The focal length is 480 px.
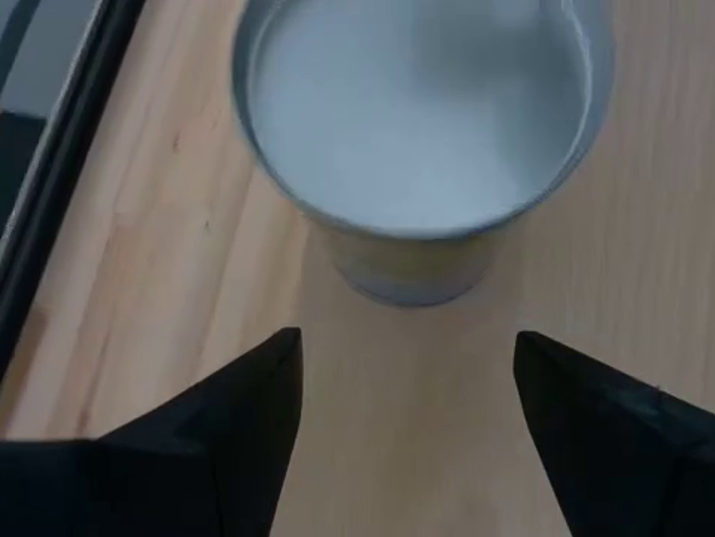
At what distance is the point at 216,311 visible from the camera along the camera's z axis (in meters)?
0.33

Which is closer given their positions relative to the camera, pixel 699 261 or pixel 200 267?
pixel 699 261

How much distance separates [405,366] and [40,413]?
11.18 inches

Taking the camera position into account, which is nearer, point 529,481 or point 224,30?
point 529,481

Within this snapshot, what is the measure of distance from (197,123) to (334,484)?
28.7cm

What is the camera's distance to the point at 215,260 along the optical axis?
0.33 metres

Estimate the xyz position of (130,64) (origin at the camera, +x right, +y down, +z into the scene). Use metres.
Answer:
(-0.174, -0.156, 0.374)

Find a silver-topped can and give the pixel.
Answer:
(420, 126)

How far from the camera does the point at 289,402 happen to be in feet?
0.30

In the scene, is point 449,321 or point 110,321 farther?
point 110,321

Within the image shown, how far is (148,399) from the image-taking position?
0.32 metres

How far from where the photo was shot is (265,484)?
8.0 centimetres

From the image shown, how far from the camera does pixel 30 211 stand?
34.3cm

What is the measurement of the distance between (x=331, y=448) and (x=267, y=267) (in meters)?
0.18

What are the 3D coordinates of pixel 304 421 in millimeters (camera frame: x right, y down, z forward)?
(-18, 53, 168)

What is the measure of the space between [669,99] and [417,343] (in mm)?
131

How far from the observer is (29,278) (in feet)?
1.11

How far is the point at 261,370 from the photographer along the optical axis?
0.08 meters
